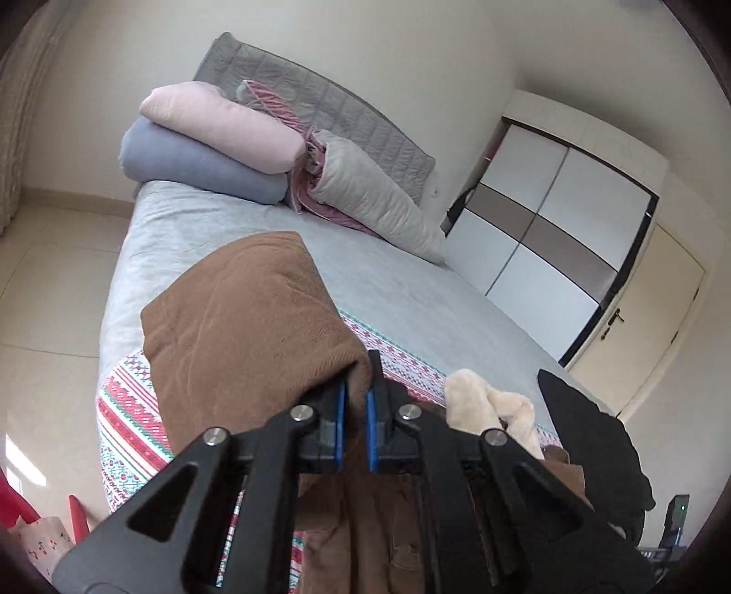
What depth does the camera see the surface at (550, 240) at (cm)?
185.7 centimeters.
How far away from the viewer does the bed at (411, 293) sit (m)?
0.906 meters.
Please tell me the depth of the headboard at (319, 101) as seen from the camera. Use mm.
1284 millimeters.
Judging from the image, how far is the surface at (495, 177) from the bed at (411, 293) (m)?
2.077 meters.
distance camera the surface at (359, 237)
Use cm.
121.2 centimeters.
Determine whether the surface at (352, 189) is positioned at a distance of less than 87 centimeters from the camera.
Nope.
